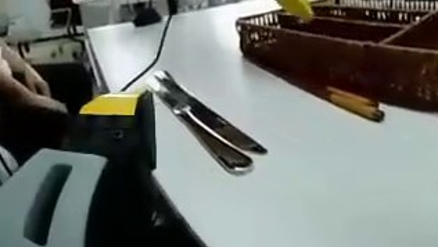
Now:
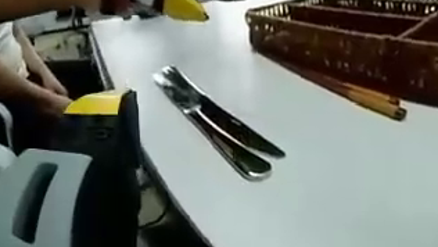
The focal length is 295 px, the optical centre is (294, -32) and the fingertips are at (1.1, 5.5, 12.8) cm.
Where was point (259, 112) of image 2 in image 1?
[245, 113]
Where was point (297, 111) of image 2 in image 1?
[281, 113]
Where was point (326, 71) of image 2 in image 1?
[310, 76]
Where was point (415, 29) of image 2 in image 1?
[396, 36]
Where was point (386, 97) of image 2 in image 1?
[365, 100]
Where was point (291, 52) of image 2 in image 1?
[278, 58]
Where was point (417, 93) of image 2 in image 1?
[397, 96]
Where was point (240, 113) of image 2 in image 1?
[227, 113]
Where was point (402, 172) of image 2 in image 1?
[379, 171]
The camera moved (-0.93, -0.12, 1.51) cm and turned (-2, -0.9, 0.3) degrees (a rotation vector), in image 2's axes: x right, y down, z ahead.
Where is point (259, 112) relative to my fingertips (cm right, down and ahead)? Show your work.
In image 1: (245, 113)
Lens distortion: too large to triangulate
Estimated depth ≈ 23.6 cm
Right of the camera ≈ -3.1 cm
Down from the camera ≈ 12.7 cm
From the fingertips = (right, down, depth) − fingertips = (-3.1, 12.7, 23.6) − (1.1, 5.5, 12.8) = (-4.2, 7.2, 10.8) cm
Between the fingers? no
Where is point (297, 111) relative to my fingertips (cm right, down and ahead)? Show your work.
In image 1: (281, 113)
Lens distortion: too large to triangulate
Estimated depth ≈ 23.4 cm
Right of the camera ≈ 0.3 cm
Down from the camera ≈ 12.4 cm
From the fingertips = (right, down, depth) − fingertips = (0.3, 12.4, 23.4) − (1.1, 5.5, 12.8) = (-0.8, 6.9, 10.6) cm
Between the fingers? no
